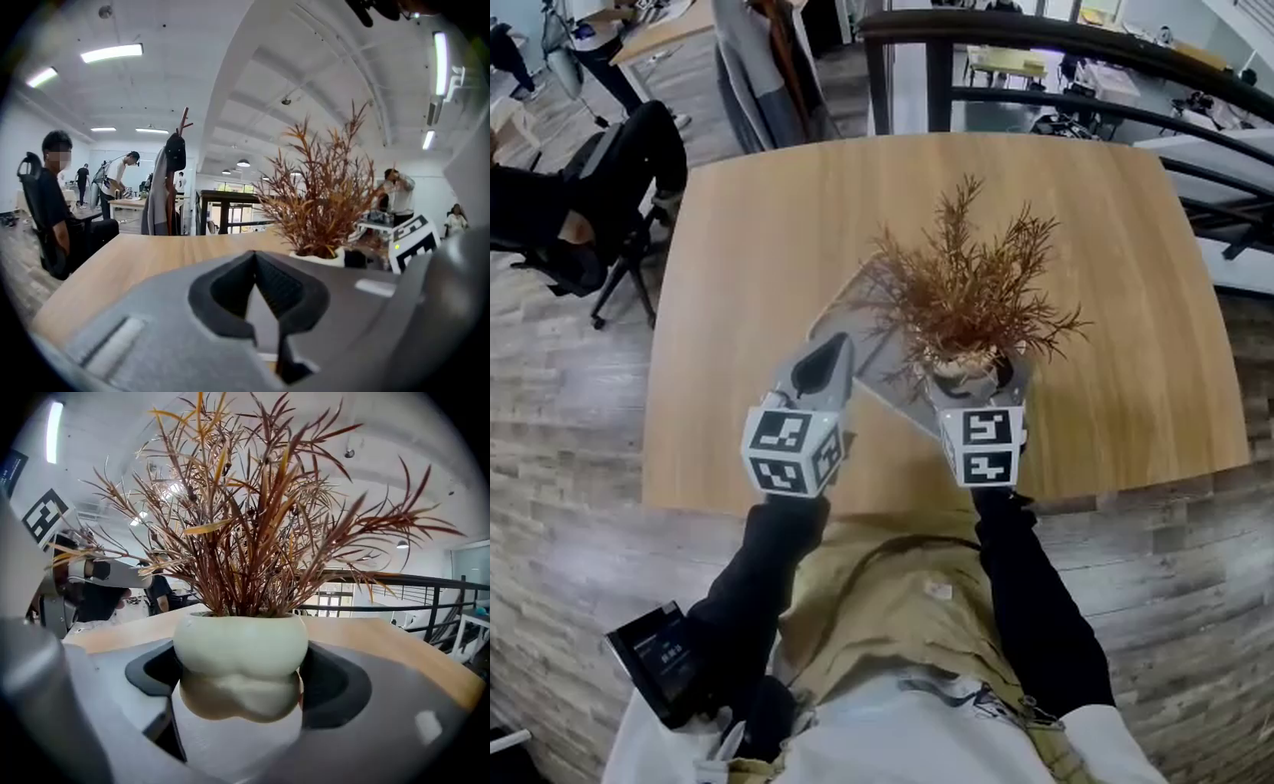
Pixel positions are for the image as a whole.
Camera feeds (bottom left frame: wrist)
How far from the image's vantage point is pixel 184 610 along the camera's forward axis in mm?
654
